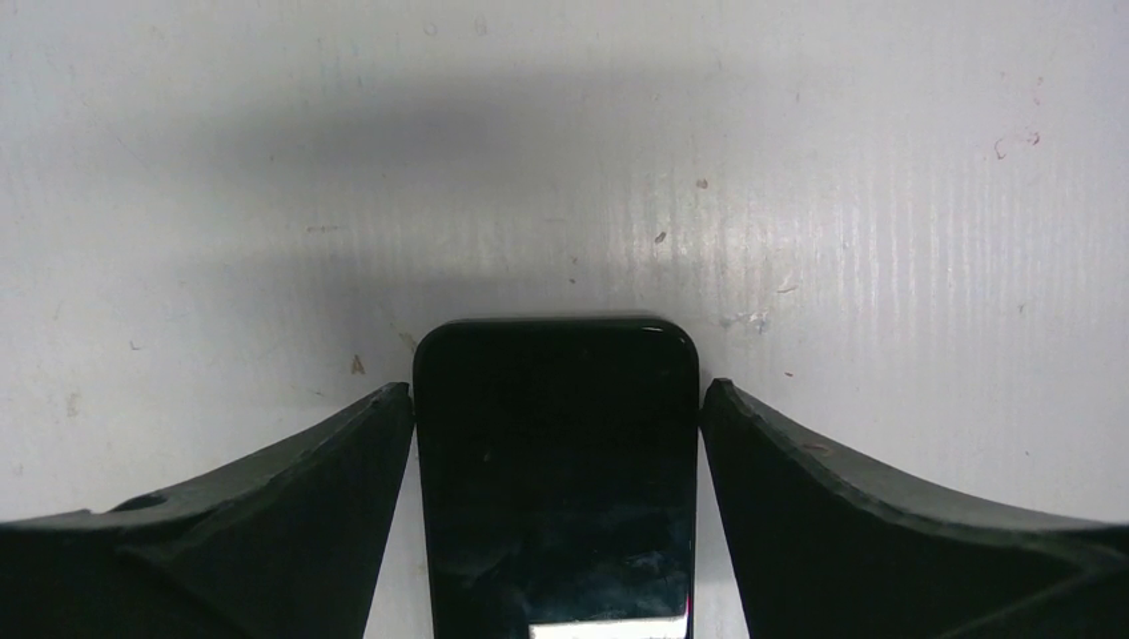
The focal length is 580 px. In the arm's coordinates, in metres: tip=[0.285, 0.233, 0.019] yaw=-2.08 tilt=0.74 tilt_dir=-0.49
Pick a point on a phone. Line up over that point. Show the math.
Phone: pixel (558, 400)
Going straight down, the gripper lands at: (560, 393)
Gap right in the picture ≈ -0.001 m
Gap up in the picture ≈ 0.000 m
Picture right, in the arm's axes = (cos(yaw), sin(yaw)) = (cos(-2.08), sin(-2.08)) = (-0.487, -0.873)
Picture up, in the arm's axes = (-sin(yaw), cos(yaw)) = (0.873, -0.487)
Move = gap right · picture right + gap up · picture up = -0.001 · (-0.487, -0.873) + 0.000 · (0.873, -0.487) = (0.000, 0.001) m
Goal = tip + move = (0.285, 0.233) + (0.000, 0.001) = (0.285, 0.234) m
Distance to move = √(0.000² + 0.001²) = 0.001 m
Lined up before moving (within 0.02 m)? 0.001 < 0.02, so yes
